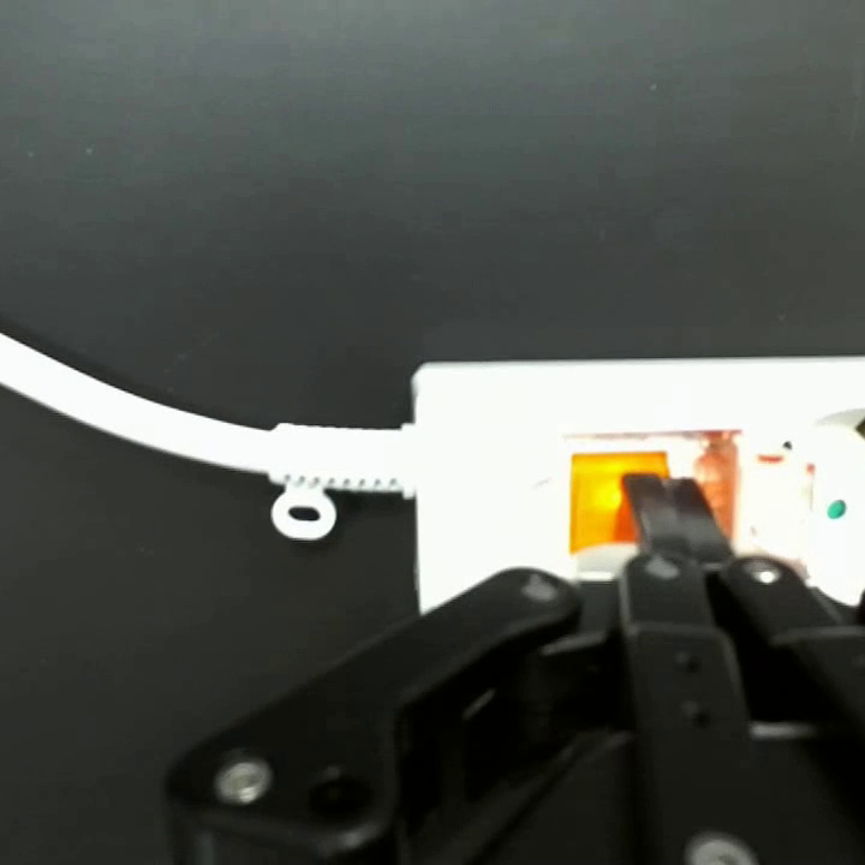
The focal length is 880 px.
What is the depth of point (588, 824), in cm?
8.3
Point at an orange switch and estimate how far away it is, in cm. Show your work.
Position in the image: (598, 506)
Opposite edges: (619, 453), (619, 542)
Size in pixels = 542 − 453 = 89 px
Real size ≈ 1.8 cm
Depth = focal length × real size ÷ size in pixels = 880 × 1.8 ÷ 89 = 17.8 cm
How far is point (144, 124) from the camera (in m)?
0.183
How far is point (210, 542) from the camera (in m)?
0.204
